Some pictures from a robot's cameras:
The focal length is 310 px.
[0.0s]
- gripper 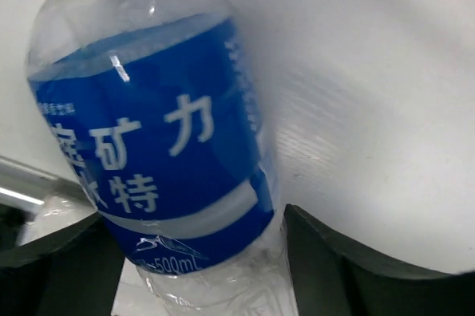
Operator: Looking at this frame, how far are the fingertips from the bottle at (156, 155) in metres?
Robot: 0.074
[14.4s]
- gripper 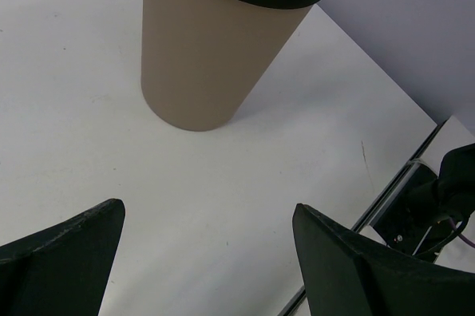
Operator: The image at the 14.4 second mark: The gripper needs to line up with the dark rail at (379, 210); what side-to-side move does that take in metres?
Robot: right 0.265
